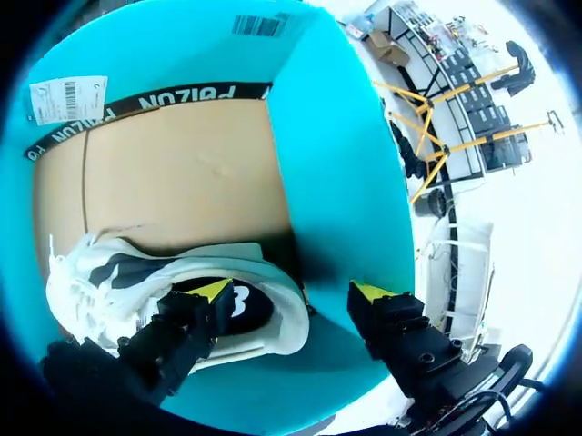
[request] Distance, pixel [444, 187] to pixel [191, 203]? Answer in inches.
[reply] Approximately 104 inches.
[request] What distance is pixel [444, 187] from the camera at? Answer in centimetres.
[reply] Approximately 185 centimetres.
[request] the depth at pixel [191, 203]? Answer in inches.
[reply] Approximately 7 inches.
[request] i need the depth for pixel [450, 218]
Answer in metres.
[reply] Approximately 1.89 metres.
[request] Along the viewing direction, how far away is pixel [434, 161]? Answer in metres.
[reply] Approximately 1.58 metres.
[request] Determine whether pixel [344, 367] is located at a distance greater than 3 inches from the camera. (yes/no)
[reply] Yes.
